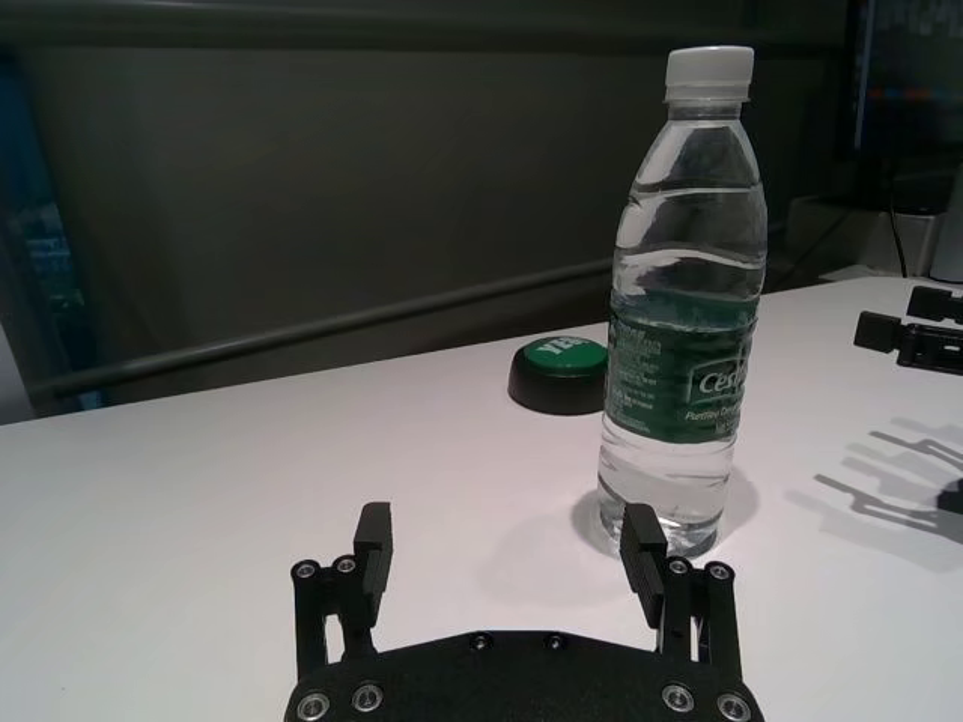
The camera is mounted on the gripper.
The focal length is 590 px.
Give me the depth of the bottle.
239 millimeters
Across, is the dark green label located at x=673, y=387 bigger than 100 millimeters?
no
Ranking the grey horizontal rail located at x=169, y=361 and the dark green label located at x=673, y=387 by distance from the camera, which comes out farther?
the grey horizontal rail
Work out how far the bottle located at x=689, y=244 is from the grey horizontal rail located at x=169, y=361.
626 millimeters
